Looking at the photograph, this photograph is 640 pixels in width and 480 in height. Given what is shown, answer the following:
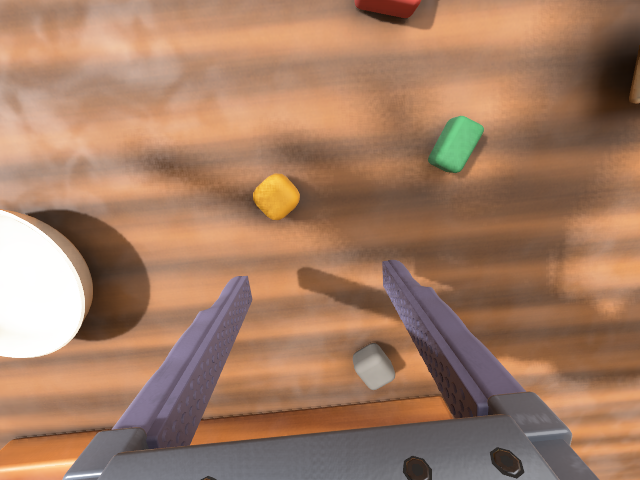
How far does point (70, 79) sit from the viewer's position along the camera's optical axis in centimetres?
17.1

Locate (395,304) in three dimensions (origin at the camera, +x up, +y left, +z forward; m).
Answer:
(-0.034, -0.039, 0.141)

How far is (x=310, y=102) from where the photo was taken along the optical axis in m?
0.18

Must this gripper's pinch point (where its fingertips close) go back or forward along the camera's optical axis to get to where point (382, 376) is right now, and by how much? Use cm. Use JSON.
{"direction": "forward", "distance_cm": 4.8}

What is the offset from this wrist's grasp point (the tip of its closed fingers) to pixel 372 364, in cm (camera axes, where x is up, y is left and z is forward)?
(-7.2, -4.3, 4.5)

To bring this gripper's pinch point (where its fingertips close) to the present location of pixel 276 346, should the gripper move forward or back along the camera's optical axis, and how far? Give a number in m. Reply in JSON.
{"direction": "forward", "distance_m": 0.064}

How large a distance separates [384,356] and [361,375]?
2.4 cm

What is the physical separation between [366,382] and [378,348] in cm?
2.8

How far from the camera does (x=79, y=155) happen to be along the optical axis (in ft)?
0.60

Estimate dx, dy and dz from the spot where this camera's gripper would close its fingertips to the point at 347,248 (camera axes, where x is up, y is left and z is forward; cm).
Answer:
(1.8, -2.3, 4.0)

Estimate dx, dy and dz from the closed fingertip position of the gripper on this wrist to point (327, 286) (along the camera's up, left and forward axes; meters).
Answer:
(-0.012, -0.008, 0.049)

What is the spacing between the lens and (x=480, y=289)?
0.22 meters

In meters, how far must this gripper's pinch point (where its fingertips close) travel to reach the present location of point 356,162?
0.09

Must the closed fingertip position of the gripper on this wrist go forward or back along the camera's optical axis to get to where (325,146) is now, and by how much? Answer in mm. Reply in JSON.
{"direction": "forward", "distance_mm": 19}

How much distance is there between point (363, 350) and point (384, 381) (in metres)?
0.03

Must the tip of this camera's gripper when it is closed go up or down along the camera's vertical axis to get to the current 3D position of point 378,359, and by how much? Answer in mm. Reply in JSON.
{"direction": "down", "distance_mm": 68}

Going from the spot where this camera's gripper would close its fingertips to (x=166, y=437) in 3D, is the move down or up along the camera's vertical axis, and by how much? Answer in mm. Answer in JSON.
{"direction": "down", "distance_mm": 27}

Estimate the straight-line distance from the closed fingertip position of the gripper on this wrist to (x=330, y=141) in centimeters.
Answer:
9.4

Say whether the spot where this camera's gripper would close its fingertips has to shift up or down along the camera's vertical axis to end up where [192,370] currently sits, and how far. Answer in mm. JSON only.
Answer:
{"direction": "down", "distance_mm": 19}

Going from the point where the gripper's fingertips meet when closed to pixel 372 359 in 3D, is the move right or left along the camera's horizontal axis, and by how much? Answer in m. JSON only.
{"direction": "right", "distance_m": 0.043}
